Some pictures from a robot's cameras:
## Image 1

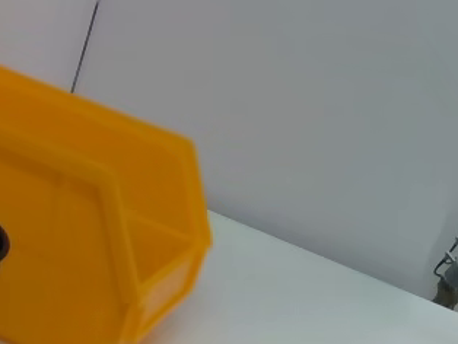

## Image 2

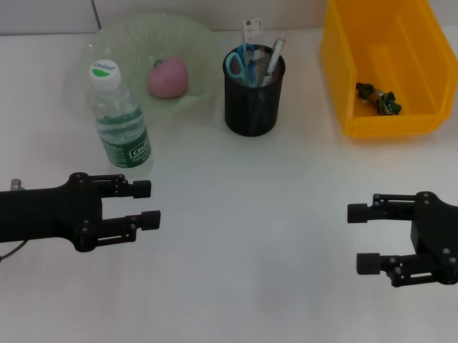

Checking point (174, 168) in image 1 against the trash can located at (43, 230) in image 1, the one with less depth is the trash can located at (43, 230) in image 1.
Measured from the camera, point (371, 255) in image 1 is 0.871 meters away.
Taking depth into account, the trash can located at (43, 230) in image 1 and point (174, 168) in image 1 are 0.127 meters apart.
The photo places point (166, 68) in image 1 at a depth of 0.899 meters.
